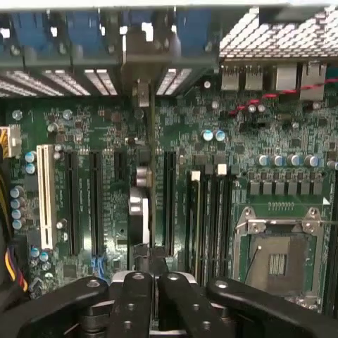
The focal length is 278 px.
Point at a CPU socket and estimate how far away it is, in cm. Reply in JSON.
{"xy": [277, 257], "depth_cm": 23.9}
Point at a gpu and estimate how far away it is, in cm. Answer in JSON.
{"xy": [142, 204], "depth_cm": 16.2}
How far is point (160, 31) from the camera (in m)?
0.11
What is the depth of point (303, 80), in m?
0.19
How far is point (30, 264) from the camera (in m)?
0.24
